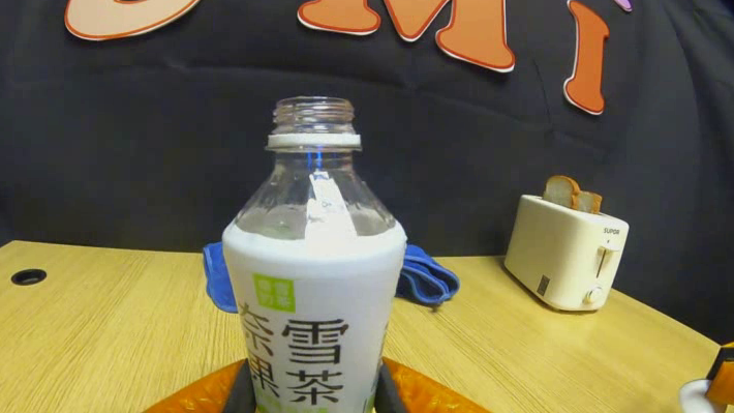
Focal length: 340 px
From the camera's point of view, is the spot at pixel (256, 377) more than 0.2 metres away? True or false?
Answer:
false
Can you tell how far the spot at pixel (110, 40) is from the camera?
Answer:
The camera is 30.9 centimetres from the spot at pixel (110, 40).
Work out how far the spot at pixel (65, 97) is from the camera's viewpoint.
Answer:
30.7 centimetres, roughly.
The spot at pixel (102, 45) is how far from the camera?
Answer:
30.7 centimetres or so.
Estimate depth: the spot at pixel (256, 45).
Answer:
I'd say 37.8 centimetres.
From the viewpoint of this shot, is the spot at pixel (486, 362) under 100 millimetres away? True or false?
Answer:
false
